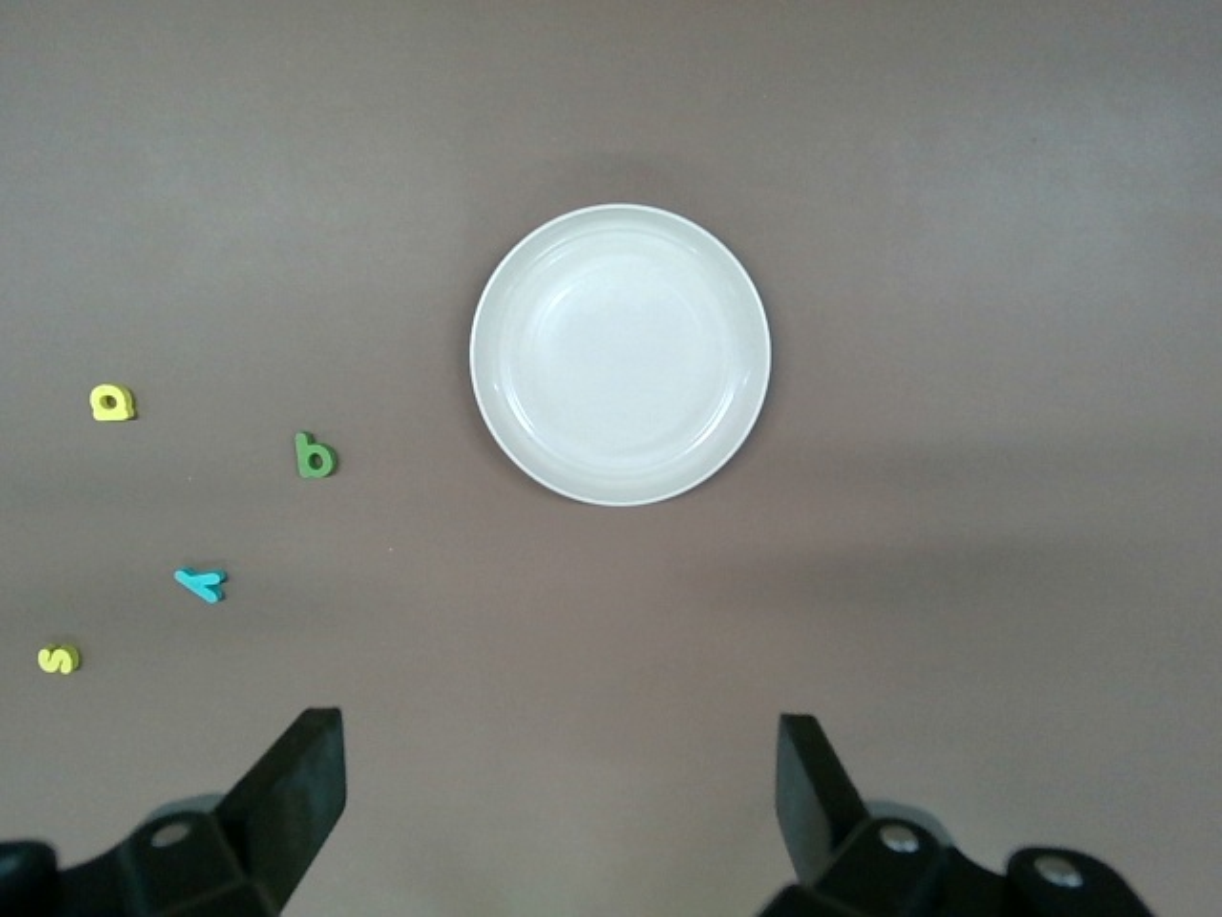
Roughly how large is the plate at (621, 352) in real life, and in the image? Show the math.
Actual span ≈ 19.9 cm
Edges: (620, 205), (620, 505)
Apparent span = 505 - 205 = 300 px
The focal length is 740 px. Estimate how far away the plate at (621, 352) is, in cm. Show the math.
Distance from the camera = focal length * actual span / apparent span = 740 * 19.9 / 300 = 49.1 cm
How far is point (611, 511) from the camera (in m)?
0.532
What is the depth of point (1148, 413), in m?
0.517
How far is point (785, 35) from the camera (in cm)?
46.8
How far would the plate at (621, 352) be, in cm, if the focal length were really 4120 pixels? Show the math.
Distance from the camera = focal length * actual span / apparent span = 4120 * 19.9 / 300 = 273.3 cm
